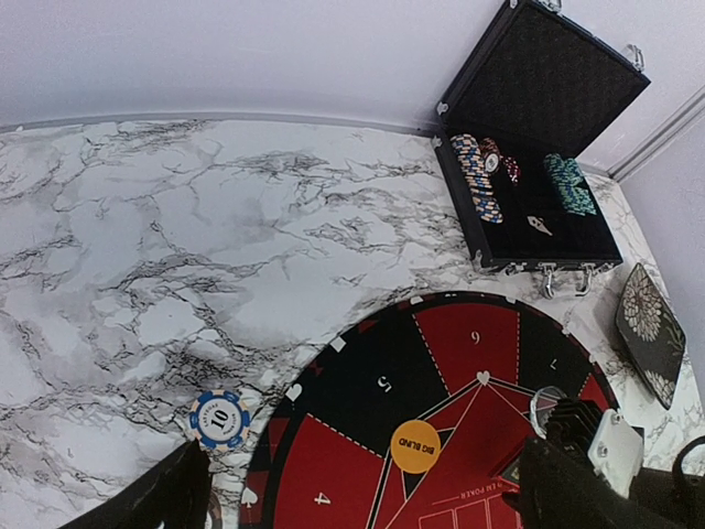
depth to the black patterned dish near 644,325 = 485 mm.
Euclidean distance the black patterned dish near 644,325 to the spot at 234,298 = 609 mm.
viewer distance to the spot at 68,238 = 280 mm.
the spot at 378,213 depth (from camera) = 407 mm.
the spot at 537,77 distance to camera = 404 mm.
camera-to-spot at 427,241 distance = 411 mm.
